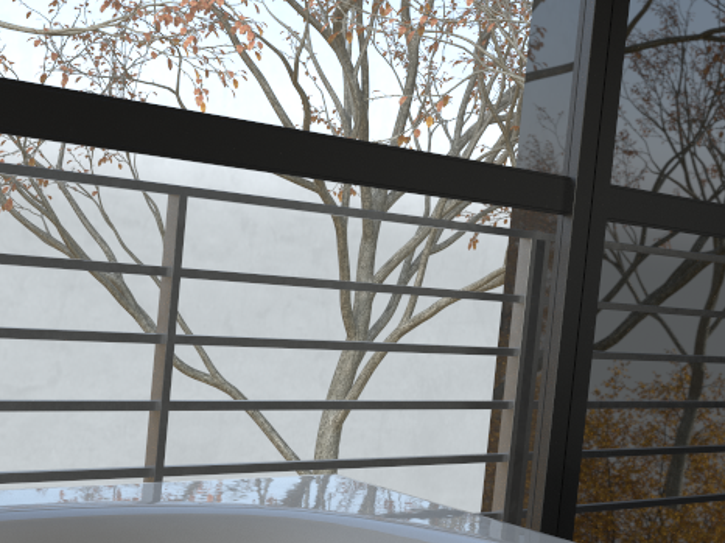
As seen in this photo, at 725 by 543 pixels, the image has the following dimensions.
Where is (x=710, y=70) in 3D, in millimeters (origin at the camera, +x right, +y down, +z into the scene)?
(788, -457, 3094)

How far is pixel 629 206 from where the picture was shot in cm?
325

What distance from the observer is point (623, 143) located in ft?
10.8

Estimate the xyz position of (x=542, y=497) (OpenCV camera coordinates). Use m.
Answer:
(0.44, 0.55, 3.32)

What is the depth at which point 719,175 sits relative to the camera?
305 centimetres

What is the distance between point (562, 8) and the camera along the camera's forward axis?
7.64 metres

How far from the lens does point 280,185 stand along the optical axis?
15.3 ft

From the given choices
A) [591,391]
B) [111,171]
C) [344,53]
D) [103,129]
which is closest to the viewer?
[103,129]

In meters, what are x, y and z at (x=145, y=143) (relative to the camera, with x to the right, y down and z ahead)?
(-0.39, -0.23, 2.59)

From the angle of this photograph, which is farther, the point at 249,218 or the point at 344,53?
the point at 344,53

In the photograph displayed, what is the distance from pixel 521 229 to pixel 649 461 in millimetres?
4343

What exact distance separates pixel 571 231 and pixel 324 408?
3411 mm

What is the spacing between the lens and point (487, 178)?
3144mm

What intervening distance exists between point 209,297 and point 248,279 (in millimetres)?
1867

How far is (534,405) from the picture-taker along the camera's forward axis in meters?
7.34

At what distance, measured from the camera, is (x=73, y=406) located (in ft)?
18.7

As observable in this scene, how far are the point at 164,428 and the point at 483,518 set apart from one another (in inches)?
163

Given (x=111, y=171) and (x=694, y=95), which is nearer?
(x=694, y=95)

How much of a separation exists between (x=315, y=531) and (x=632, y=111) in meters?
1.78

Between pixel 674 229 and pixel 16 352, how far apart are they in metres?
1.95

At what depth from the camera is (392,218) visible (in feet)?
22.5

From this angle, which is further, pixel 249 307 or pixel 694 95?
pixel 249 307

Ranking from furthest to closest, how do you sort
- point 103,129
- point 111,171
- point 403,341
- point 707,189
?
point 403,341 > point 111,171 > point 707,189 > point 103,129
